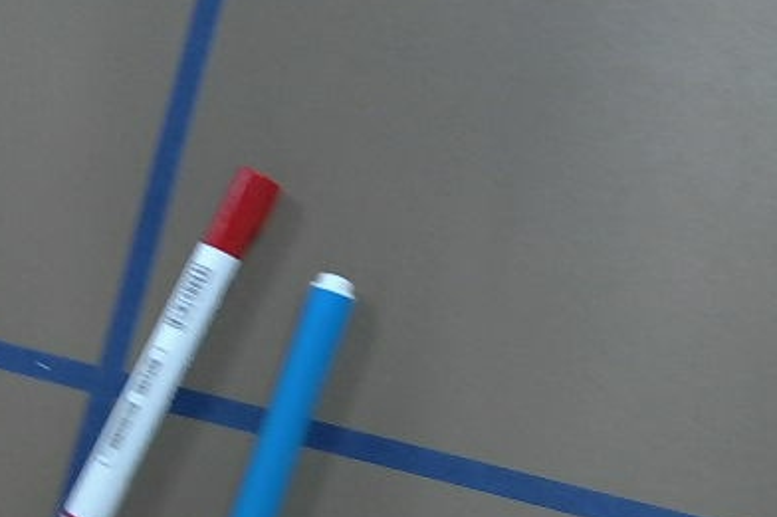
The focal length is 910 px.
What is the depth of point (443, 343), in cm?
32.4
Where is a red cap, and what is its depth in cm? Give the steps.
Pixel: (252, 195)
Endpoints: (224, 249), (261, 175)
Size in pixels = sqrt((261 - 224)**2 + (249 - 175)**2) = 83 px
True size ~ 2.9 cm
Distance = focal length * true size / size in pixels = 910 * 2.9 / 83 = 31.8 cm
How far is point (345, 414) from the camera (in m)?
0.324
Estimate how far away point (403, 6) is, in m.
0.336
